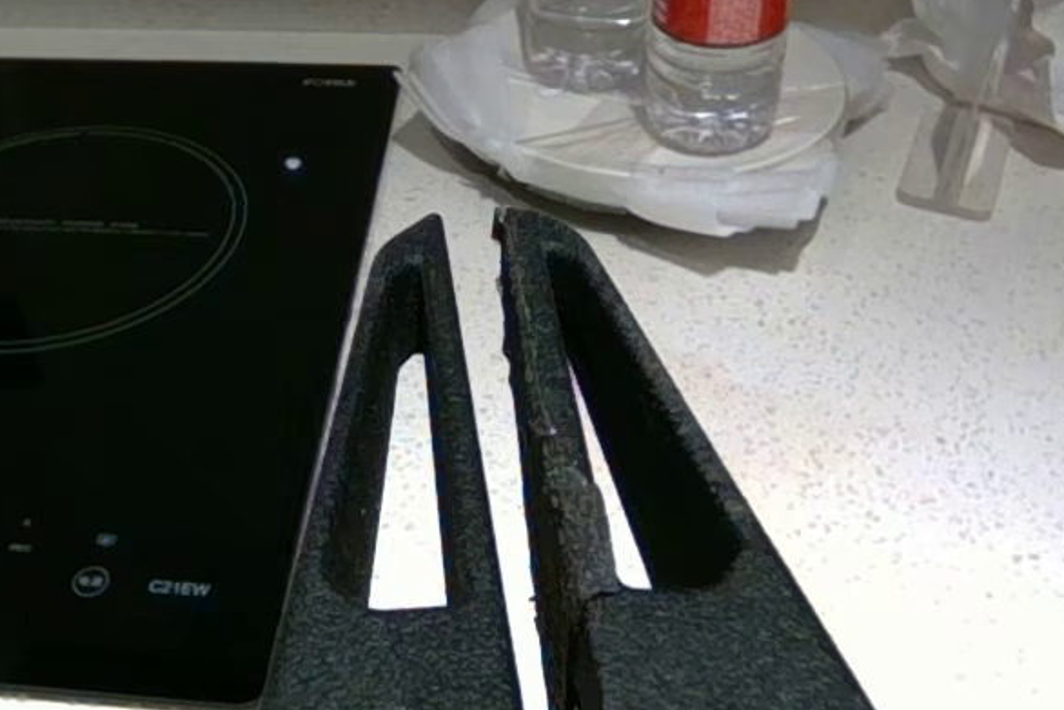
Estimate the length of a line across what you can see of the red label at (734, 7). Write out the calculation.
True size ~ 5.6 cm
Edges: (654, 6), (786, 8)
Apparent size = sqrt((786 - 654)**2 + (8 - 6)**2) = 132 px
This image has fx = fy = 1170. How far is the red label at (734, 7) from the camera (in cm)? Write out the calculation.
Distance from the camera = focal length * true size / apparent size = 1170 * 5.6 / 132 = 49.6 cm
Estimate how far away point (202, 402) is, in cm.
46.1
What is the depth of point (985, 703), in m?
0.354
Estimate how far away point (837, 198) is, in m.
0.563
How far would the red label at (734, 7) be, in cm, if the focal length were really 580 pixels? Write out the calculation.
Distance from the camera = focal length * true size / apparent size = 580 * 5.6 / 132 = 24.6 cm
